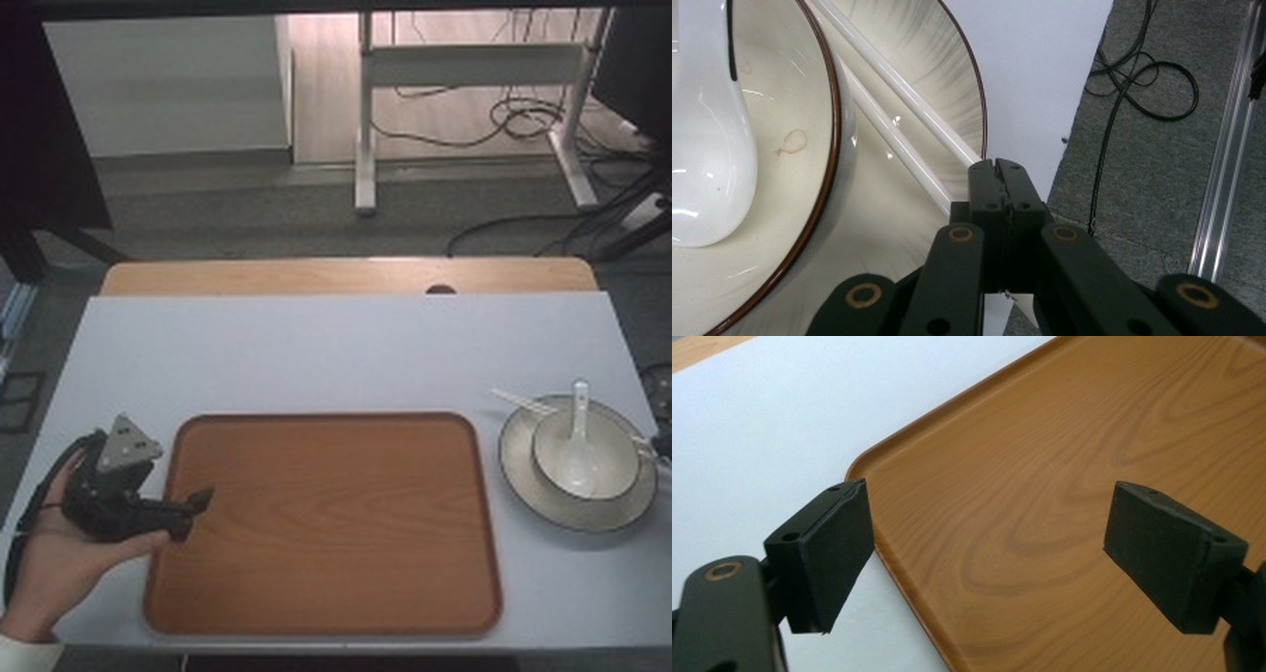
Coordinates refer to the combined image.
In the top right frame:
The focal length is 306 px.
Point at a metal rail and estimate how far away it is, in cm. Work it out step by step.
Pixel: (1233, 140)
Edge pixels: (1218, 136), (1246, 142)
Span in pixels = √((1246 - 1218)² + (142 - 136)²) = 29 px
Real span ≈ 9.0 cm
Depth = focal length · real span / span in pixels = 306 · 9.0 / 29 = 95.0 cm
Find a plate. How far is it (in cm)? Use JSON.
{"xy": [882, 231], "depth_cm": 13.2}
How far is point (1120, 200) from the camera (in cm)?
87.0
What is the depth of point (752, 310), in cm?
6.9
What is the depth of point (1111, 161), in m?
0.885
